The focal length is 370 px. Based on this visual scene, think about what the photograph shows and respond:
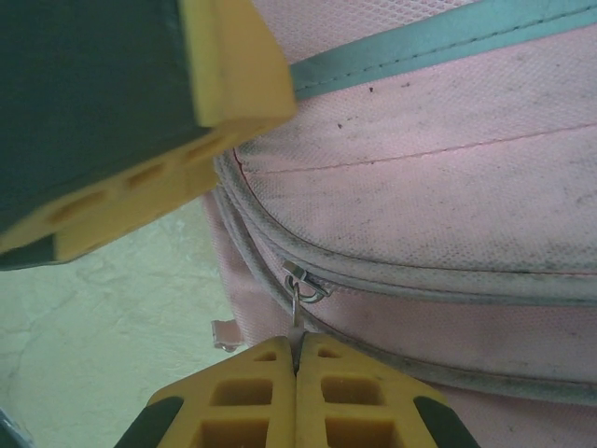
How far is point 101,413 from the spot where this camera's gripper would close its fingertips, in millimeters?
203

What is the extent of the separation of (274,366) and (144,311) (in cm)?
17.2

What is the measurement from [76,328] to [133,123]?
0.815 ft

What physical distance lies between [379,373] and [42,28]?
0.076 meters

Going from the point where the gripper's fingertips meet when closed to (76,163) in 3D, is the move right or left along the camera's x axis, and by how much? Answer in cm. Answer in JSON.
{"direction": "left", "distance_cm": 2.8}

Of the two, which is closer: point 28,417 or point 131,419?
point 131,419

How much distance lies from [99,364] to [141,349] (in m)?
0.039

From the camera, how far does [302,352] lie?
0.081 m

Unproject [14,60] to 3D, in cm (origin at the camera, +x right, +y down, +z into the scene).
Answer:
(-3.4, -1.9, 4.4)

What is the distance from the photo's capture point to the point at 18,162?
4.3cm

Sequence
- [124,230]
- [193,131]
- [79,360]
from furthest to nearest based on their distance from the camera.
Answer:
[79,360] → [124,230] → [193,131]

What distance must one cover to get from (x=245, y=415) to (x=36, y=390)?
0.278 metres

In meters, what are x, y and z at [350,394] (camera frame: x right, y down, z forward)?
(0.011, 0.035, 0.073)

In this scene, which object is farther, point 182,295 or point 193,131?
point 182,295

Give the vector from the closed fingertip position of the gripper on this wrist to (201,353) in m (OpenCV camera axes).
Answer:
(-0.053, 0.038, 0.107)

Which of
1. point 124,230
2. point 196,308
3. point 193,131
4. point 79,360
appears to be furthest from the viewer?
point 79,360

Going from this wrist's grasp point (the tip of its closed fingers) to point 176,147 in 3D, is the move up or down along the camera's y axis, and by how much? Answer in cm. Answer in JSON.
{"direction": "up", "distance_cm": 4.5}

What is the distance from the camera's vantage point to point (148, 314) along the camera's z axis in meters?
0.219

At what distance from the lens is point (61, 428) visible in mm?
244

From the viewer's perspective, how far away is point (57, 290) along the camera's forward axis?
256 mm

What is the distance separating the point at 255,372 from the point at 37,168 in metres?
0.051

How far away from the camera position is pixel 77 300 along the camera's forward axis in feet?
0.808

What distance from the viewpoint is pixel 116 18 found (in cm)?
4.8

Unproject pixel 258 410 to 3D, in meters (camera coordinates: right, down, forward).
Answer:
(-0.006, 0.031, 0.060)

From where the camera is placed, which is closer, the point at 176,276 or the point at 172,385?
the point at 172,385

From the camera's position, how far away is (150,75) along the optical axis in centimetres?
5.0

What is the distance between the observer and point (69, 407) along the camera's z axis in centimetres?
24.2
